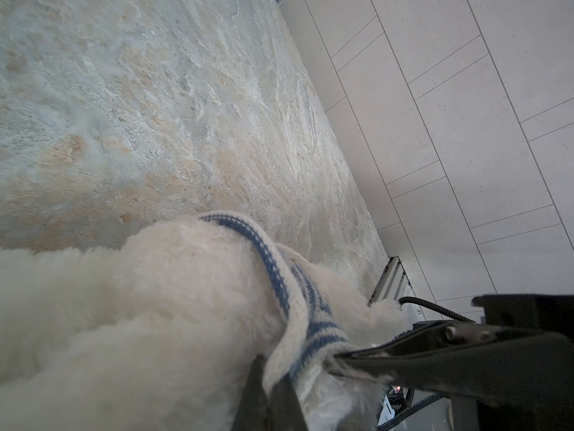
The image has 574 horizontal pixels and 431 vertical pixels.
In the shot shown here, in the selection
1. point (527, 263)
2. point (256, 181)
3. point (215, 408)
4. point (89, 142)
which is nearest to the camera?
point (215, 408)

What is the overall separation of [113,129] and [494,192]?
0.685m

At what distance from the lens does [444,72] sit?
54.8cm

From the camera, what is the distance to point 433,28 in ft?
1.778

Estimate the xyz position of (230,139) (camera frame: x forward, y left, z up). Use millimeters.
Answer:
(315, 75, 92)

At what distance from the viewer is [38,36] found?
0.181 meters

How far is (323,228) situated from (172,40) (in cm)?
32.5

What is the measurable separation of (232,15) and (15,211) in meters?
0.437

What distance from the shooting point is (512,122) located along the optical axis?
0.516 m

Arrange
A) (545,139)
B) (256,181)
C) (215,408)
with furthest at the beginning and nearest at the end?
(545,139), (256,181), (215,408)

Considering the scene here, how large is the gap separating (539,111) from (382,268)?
0.390 m

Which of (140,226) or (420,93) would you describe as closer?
(140,226)

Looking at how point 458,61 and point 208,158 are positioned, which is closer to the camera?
point 208,158

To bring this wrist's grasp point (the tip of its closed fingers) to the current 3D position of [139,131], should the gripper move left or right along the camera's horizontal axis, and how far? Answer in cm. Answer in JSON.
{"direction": "left", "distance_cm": 13.1}

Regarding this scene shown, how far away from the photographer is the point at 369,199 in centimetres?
67.7

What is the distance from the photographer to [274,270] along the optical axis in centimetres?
9.9

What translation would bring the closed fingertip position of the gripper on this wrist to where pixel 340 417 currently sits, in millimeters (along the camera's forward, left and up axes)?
(9, -31, -24)

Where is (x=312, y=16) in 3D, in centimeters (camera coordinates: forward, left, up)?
(64.7, -6.0, 47.0)

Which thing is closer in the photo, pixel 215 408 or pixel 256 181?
pixel 215 408

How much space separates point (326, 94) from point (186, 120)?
0.500 metres

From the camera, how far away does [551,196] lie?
51.4 cm

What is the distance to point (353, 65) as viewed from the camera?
2.055 feet

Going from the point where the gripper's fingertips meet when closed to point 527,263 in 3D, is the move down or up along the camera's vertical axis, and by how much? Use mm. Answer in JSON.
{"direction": "down", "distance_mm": 40}

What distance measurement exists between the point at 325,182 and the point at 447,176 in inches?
11.99

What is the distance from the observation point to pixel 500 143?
1.740 feet

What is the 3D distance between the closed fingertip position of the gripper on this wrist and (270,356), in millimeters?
14

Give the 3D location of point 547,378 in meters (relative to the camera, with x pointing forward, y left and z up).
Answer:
(0.081, -0.083, -0.048)
